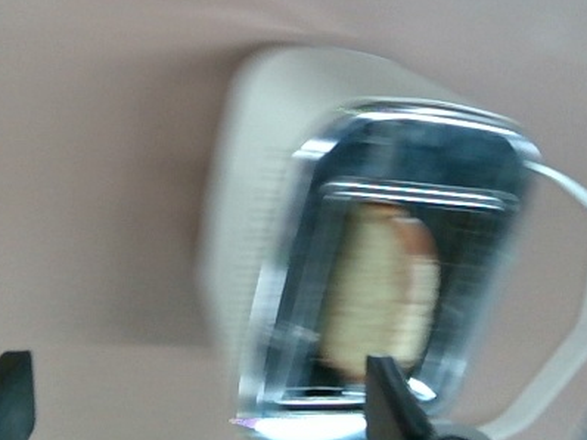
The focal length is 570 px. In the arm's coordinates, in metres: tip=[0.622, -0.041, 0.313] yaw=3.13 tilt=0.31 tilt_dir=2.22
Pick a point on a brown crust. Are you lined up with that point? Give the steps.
Brown crust: pixel (385, 298)
Going straight down, the gripper lands at: (147, 99)
Offset right in the image ≈ 0.117 m
Offset up in the image ≈ -0.073 m
Image right, in the arm's axes = (cos(yaw), sin(yaw)) = (cos(3.13), sin(3.13)) = (-1.000, 0.012)
Image up, in the arm's axes = (-sin(yaw), cos(yaw)) = (-0.012, -1.000)
Move = offset right × image right + offset up × image up = 0.117 × (-1.000, 0.012) + (-0.073) × (-0.012, -1.000) = (-0.116, 0.074) m
Goal = tip + move = (0.622, -0.041) + (-0.116, 0.074) = (0.506, 0.033) m
Distance to move = √((-0.116)² + 0.074²) = 0.138 m
Lined up (within 0.02 m)? 0.138 ≥ 0.02, so no
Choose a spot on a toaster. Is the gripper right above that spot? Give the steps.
Toaster: pixel (254, 191)
Going straight down, the gripper lands at: (147, 99)
Offset right in the image ≈ 0.061 m
Offset up in the image ≈ -0.039 m
Image right, in the arm's axes = (cos(yaw), sin(yaw)) = (cos(3.13), sin(3.13)) = (-1.000, 0.012)
Image up, in the arm's axes = (-sin(yaw), cos(yaw)) = (-0.012, -1.000)
Move = offset right × image right + offset up × image up = 0.061 × (-1.000, 0.012) + (-0.039) × (-0.012, -1.000) = (-0.061, 0.040) m
Goal = tip + move = (0.622, -0.041) + (-0.061, 0.040) = (0.561, -0.001) m
Distance to move = √((-0.061)² + 0.040²) = 0.073 m
Lined up (within 0.02 m)? 0.073 ≥ 0.02, so no
